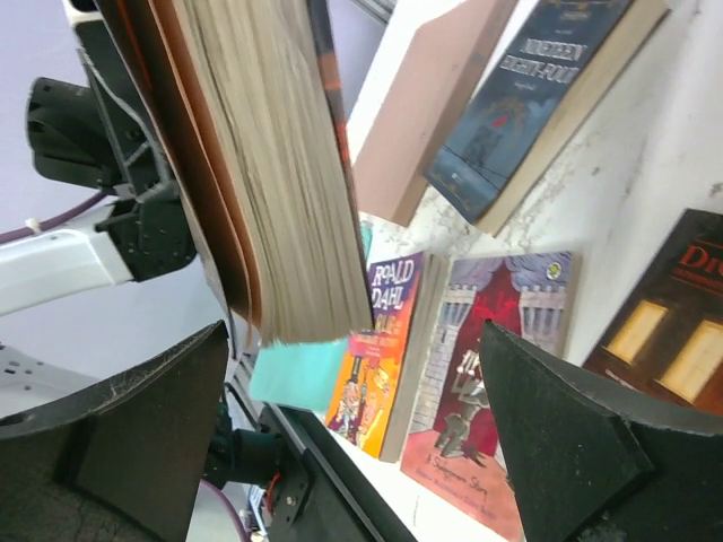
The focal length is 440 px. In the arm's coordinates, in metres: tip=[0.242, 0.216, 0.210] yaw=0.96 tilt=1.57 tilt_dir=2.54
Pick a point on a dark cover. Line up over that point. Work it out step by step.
Dark cover: pixel (563, 33)
Spot straight below the gripper: (647, 444)
Gap right in the image ~ 0.081 m, ignoring height (the point only appears left of the landing spot because of the viewpoint)
Gap up in the image ~ 0.323 m
Image right, in the arm's axes = (cos(yaw), sin(yaw)) = (cos(0.96), sin(0.96)) = (0.574, 0.819)
Image up, in the arm's axes = (-sin(yaw), cos(yaw)) = (-0.819, 0.574)
Move = gap right * image right + gap up * image up = 0.081 * (0.574, 0.819) + 0.323 * (-0.819, 0.574) = (-0.218, 0.252) m
New position = tip + move = (0.242, 0.216) + (-0.218, 0.252) = (0.024, 0.468) m
Length of the move = sqrt((-0.218)**2 + 0.252**2) = 0.333 m
Lined up already (within 0.02 m)? 0.333 >= 0.02, so no
